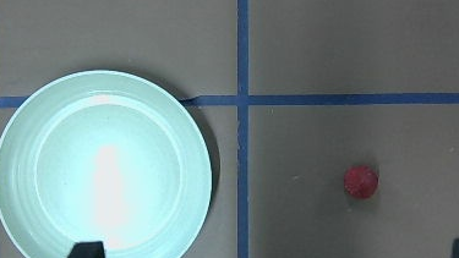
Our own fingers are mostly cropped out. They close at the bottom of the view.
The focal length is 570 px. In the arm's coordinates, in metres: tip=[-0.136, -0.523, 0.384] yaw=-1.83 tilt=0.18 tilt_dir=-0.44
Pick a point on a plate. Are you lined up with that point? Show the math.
Plate: pixel (102, 159)
Where the gripper would land: (245, 145)
Error right in the image ≈ -0.132 m
Error up in the image ≈ -0.010 m
Image right, in the arm's axes = (cos(yaw), sin(yaw)) = (cos(-1.83), sin(-1.83)) = (-0.256, -0.967)
Image up, in the arm's axes = (-sin(yaw), cos(yaw)) = (0.967, -0.256)
Move = error right × image right + error up × image up = -0.132 × (-0.256, -0.967) + (-0.010) × (0.967, -0.256) = (0.024, 0.130) m
New position = tip + move = (-0.136, -0.523) + (0.024, 0.130) = (-0.112, -0.393) m
Length of the move = √(0.024² + 0.130²) = 0.132 m
Lined up (within 0.02 m)? 0.132 ≥ 0.02, so no
